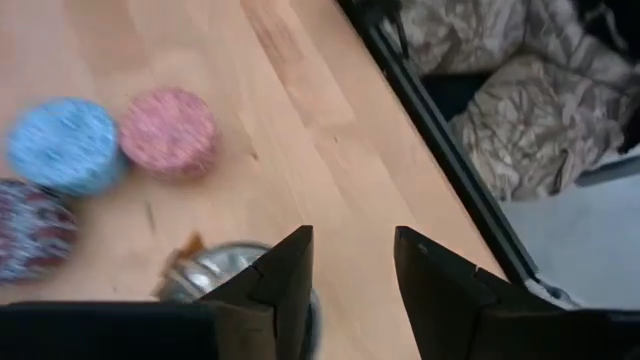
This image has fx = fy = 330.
An arrow drawn on the photo from the glittery pink disc located at [167, 124] to the glittery blue disc located at [65, 154] points which way horizontally, right or left?
[a] right
[b] left

[b] left

Suppose the glittery blue disc located at [65, 154] and the glittery pink disc located at [167, 124] switched positions. On which side of the glittery pink disc located at [167, 124] would the glittery blue disc located at [65, 154] then be, left or right?
[a] left
[b] right

[b] right

